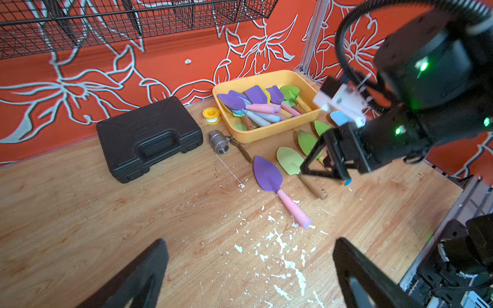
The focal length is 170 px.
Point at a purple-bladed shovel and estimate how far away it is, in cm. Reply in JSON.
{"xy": [267, 173], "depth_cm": 48.3}
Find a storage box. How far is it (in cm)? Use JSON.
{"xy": [280, 78], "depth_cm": 70.2}
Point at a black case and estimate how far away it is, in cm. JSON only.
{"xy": [142, 136], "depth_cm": 45.7}
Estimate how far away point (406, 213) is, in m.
0.445
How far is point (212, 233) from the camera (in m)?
0.388
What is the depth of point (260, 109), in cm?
58.4
